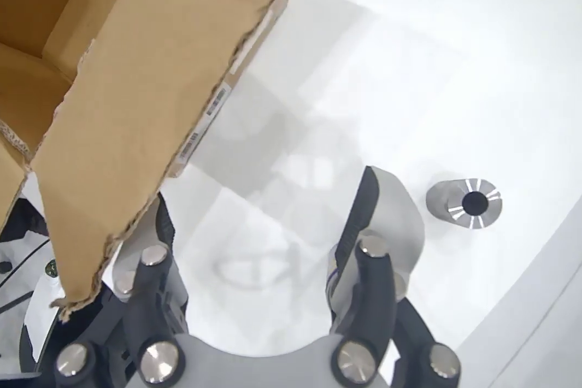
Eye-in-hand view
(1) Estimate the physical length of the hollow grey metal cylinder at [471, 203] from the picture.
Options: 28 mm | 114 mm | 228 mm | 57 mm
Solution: 57 mm
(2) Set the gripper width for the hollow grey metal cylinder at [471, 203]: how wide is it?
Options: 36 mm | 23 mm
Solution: 36 mm
